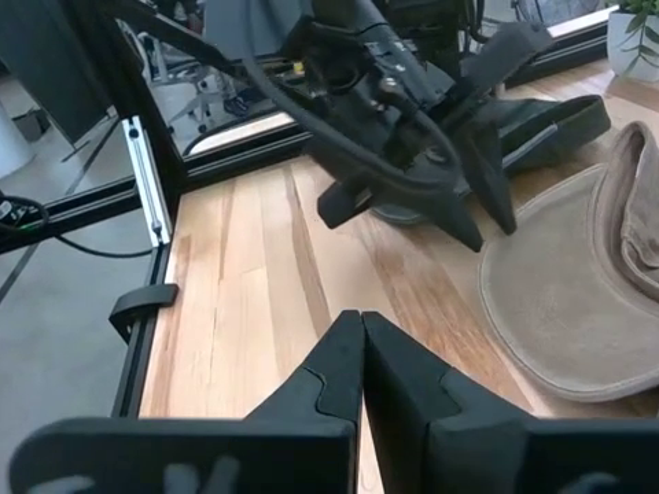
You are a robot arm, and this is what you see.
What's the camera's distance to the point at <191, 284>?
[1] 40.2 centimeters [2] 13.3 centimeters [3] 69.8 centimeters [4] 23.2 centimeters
[1] 40.2 centimeters
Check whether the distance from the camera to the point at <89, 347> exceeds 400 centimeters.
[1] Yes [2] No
[2] No
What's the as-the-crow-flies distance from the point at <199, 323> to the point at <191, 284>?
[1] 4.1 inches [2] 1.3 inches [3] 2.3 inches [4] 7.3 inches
[3] 2.3 inches
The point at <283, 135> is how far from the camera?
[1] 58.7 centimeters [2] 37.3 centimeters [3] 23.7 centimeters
[1] 58.7 centimeters
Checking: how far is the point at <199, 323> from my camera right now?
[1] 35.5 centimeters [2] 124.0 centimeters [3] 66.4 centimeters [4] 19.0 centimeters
[1] 35.5 centimeters
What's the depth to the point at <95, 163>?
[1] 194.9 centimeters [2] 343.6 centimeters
[2] 343.6 centimeters
